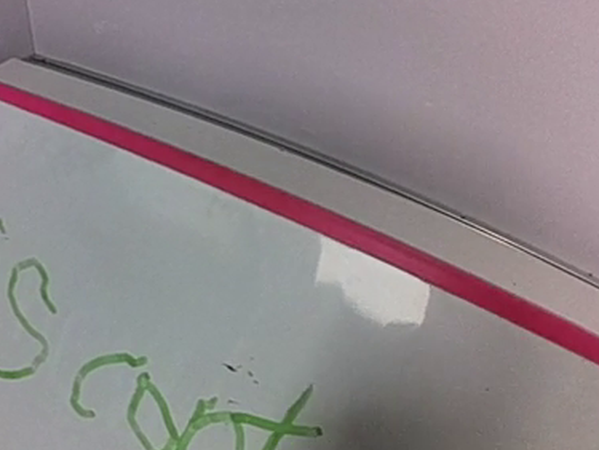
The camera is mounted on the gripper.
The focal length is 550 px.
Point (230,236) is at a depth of 5.6 inches.
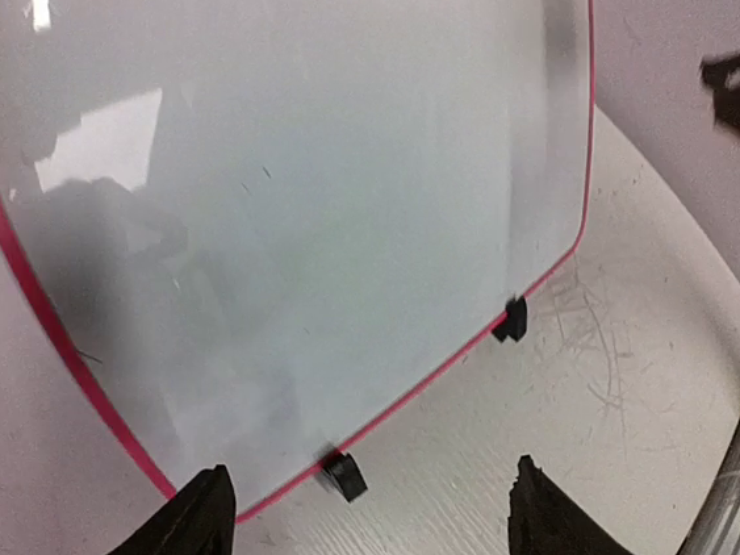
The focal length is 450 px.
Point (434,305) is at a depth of 9.2 inches.
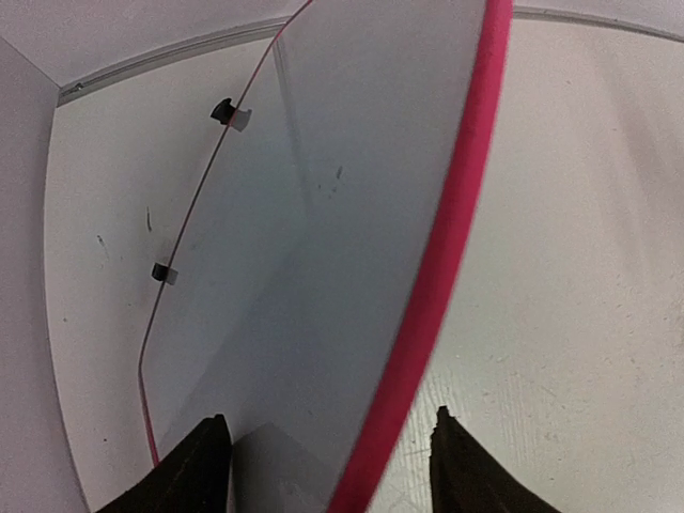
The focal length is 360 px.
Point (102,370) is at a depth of 12.2 inches.
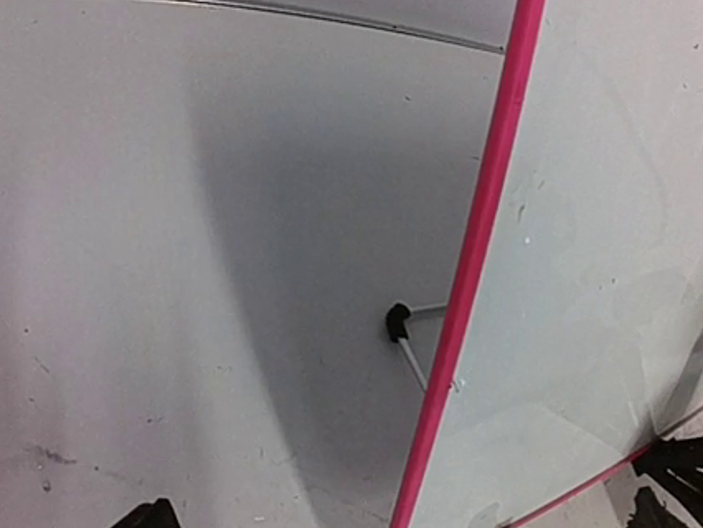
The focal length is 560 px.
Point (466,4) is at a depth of 22.0 inches.
